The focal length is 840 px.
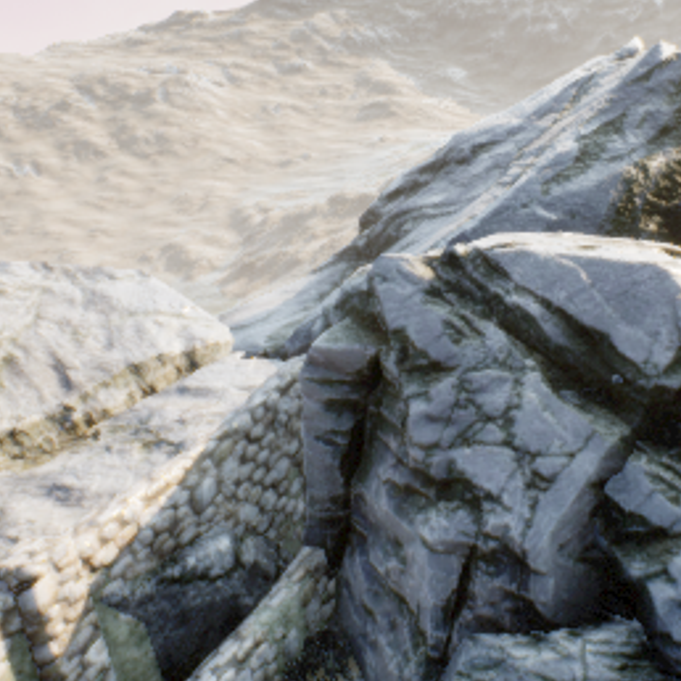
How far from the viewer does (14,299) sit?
20.4 metres

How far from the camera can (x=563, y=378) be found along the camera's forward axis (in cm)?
1058

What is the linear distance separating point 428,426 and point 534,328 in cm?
182

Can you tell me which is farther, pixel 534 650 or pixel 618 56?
pixel 618 56

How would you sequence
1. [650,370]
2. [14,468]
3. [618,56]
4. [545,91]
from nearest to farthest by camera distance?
[650,370] < [14,468] < [618,56] < [545,91]

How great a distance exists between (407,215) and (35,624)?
40.2 feet

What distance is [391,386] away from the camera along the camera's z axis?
1191 cm

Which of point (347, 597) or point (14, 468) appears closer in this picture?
point (347, 597)

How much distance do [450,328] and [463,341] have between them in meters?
0.29

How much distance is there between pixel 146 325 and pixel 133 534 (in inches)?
337

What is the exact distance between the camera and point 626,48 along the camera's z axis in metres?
18.3

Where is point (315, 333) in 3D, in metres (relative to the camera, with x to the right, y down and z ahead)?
(-0.35, -0.21, 15.24)

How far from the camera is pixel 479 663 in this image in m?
9.50

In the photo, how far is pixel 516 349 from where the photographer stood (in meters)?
10.7

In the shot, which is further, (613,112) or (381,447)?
(613,112)

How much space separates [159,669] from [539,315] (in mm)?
6189

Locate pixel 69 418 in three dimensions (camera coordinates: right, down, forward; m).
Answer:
(-4.65, 1.16, 16.83)

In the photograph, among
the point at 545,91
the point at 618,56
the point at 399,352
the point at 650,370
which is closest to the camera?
the point at 650,370

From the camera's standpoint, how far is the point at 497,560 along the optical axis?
9.68 metres

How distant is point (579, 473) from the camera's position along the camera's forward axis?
9428 millimetres

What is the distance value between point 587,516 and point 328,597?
511 centimetres

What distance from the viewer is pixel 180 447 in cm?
1446

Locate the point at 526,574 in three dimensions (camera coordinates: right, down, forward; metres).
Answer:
(2.01, 2.36, 9.41)
